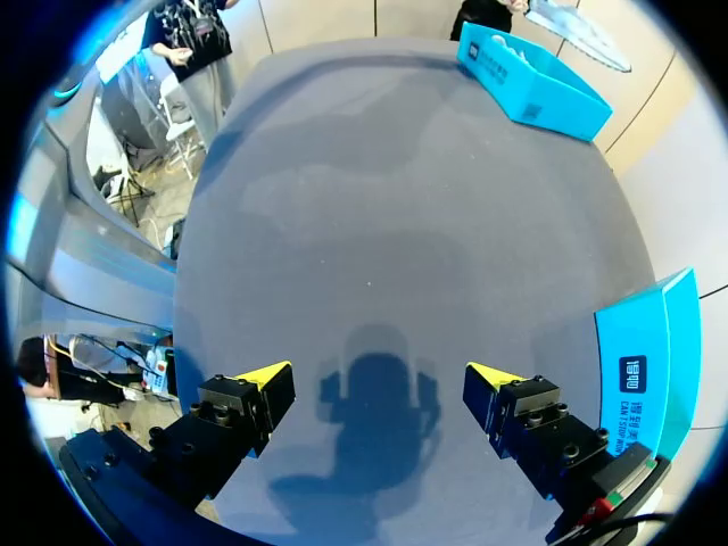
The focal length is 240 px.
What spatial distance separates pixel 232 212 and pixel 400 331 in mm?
300

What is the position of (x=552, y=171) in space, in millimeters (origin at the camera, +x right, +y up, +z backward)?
(329, 207, -335)

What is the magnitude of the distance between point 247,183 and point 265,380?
0.349 meters

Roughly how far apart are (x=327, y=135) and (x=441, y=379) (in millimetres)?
401

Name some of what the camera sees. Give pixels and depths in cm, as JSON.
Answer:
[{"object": "dark matte table", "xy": [375, 193], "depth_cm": 31.0}]

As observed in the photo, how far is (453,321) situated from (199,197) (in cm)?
45.2

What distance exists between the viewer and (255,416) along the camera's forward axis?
0.067 meters

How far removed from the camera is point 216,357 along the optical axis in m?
0.248

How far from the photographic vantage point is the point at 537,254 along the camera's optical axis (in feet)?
0.943

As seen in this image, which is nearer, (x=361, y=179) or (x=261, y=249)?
(x=261, y=249)

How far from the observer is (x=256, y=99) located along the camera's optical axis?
15.73 inches

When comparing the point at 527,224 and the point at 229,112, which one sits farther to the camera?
the point at 229,112

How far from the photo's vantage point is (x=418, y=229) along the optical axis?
0.968ft

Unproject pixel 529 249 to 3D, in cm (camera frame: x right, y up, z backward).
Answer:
(21.1, 4.2, -28.9)

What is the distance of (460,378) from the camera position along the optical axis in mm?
246

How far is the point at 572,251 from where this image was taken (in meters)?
0.290

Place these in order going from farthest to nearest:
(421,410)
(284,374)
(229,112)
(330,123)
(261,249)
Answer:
1. (229,112)
2. (330,123)
3. (261,249)
4. (421,410)
5. (284,374)

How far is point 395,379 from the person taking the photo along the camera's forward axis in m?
0.246
